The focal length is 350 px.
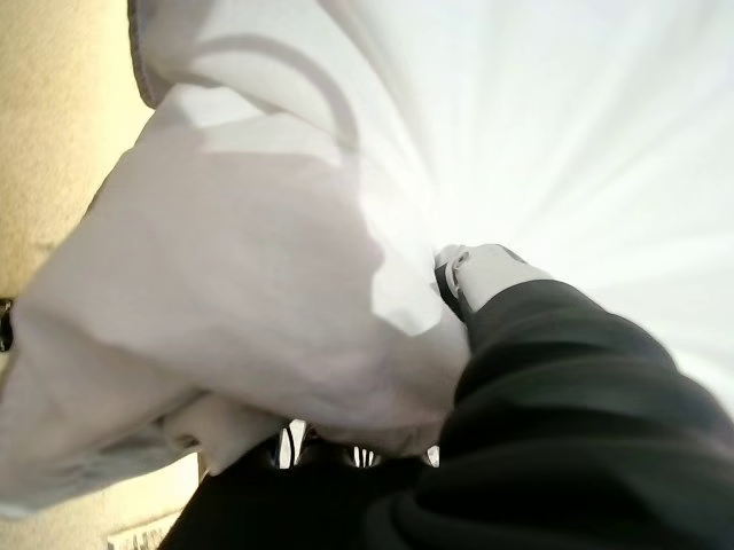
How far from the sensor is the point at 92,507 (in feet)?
1.18

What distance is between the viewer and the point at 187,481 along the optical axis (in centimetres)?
39.6

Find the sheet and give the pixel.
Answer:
(231,345)
